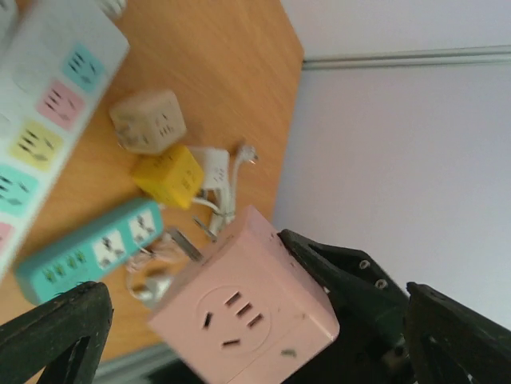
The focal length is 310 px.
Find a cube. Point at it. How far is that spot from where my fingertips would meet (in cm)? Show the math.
Where the fingertips would meet: at (255, 300), depth ≈ 9.5 cm
Cube: at (148, 120), depth ≈ 33.0 cm
Ahead = object depth − fingertip depth = 33.0 − 9.5 = 23.5 cm
Right of the fingertips ≈ -11.2 cm
Down from the fingertips ≈ -10.7 cm
Straight-line distance = √(ahead² + right² + down²) = √(23.5² + (-11.2)² + (-10.7)²) = 28.1 cm
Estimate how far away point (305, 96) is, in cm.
89.2
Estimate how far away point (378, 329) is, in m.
0.157
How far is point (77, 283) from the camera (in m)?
0.309
